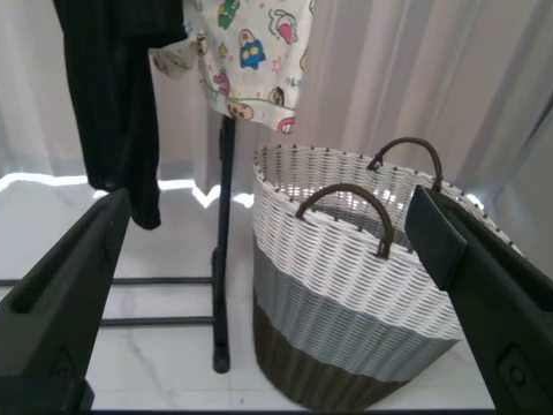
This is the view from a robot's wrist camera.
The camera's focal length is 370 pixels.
please estimate depth for the point at [1, 39]
Measure in inches.
Answer: 46
I need to know which is nearer the camera, the point at [360, 266] or the point at [177, 123].
Answer: point at [360, 266]
depth of the point at [258, 55]
Measure in inches.
Answer: 24
